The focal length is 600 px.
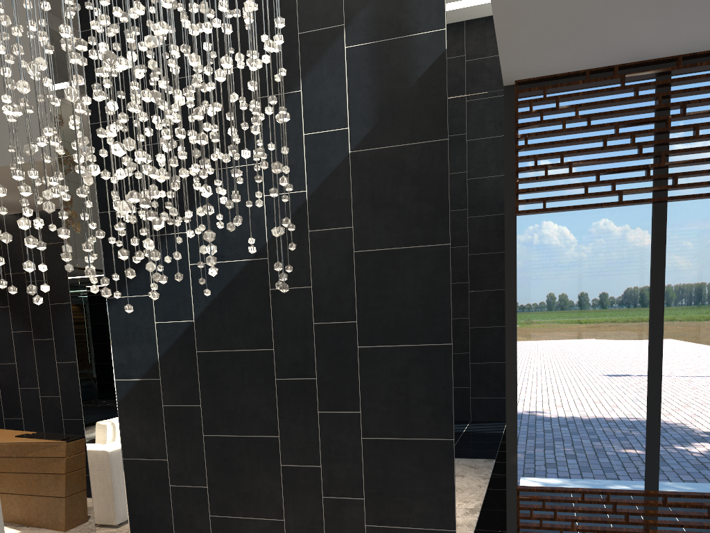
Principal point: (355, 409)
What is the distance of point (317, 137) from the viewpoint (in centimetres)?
348

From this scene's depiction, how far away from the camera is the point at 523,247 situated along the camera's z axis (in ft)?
10.6

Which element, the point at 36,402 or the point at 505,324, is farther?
the point at 36,402

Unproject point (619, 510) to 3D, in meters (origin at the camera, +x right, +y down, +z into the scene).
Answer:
(1.42, 0.54, 3.22)

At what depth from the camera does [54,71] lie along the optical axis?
392cm

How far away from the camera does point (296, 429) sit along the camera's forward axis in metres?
3.80

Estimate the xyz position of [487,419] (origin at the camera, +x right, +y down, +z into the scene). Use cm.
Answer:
(76, 5, 344)

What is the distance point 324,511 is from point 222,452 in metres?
0.79

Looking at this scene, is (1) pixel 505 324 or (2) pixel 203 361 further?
(2) pixel 203 361

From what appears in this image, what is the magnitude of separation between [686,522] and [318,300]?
2.38m

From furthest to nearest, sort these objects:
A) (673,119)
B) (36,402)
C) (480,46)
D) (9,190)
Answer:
(36,402) → (9,190) → (480,46) → (673,119)

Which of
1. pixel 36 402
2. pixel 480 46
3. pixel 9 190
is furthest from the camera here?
pixel 36 402

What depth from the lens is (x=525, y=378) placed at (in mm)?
3338

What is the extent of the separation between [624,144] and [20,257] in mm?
5389

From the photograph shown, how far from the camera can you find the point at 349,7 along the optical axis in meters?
3.32

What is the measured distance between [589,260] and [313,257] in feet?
5.10

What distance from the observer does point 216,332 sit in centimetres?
386

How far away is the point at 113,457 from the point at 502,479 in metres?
2.69

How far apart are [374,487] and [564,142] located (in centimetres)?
216

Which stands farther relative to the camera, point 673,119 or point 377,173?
point 377,173

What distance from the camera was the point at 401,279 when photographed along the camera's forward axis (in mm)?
3461

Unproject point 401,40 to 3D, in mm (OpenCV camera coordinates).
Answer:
(256, -2018, 3267)

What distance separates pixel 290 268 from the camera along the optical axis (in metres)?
2.89
